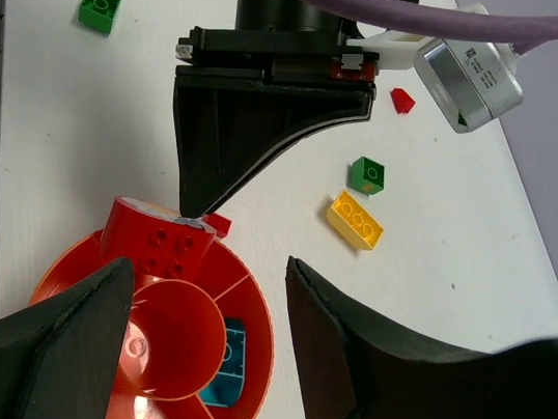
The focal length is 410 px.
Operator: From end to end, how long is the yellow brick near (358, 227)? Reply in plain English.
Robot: 6.4 centimeters, roughly.
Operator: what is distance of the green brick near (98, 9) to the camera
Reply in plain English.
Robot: Somewhere near 38.3 centimeters.
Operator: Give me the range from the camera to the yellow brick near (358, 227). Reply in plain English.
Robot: Looks like 42.7 centimeters.
